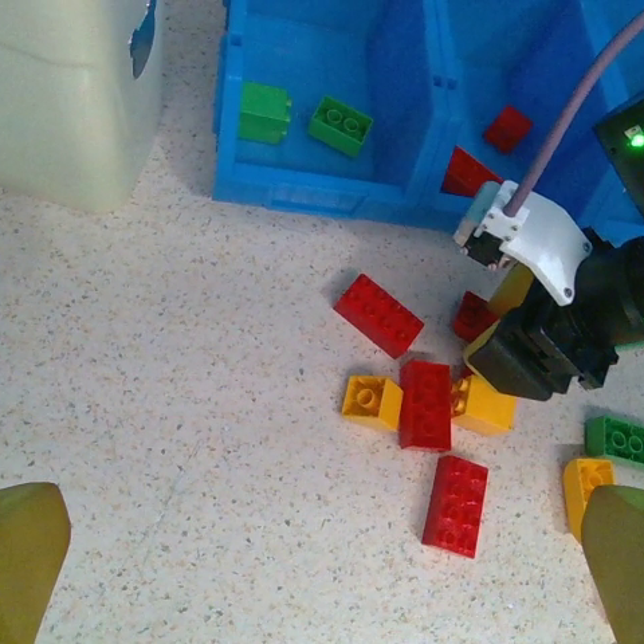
In a top-bottom mirrored copy of this photo, which side shows the green brick at column 615, row 439, right or left?
(A) right (B) left
Answer: (A) right
Suppose a gust pushed the green lego at column 337, row 126 rightward in the camera's view. Would that bring it nearer to the green brick at column 615, row 439 side to side?
(A) yes (B) no
Answer: (A) yes
